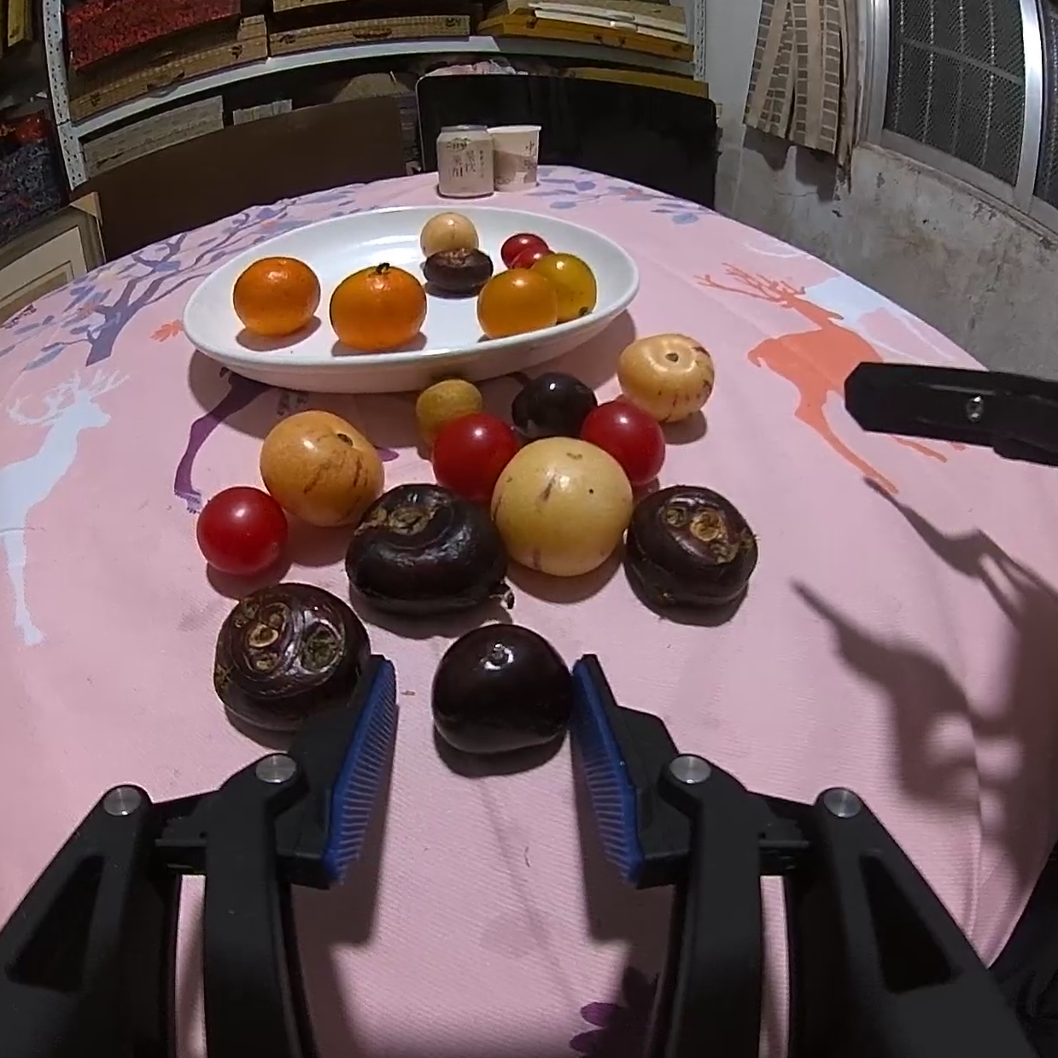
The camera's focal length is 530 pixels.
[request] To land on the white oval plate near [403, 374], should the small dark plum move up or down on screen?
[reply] up
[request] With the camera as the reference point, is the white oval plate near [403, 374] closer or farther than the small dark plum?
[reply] farther
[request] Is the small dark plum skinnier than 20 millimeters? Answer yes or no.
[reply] no
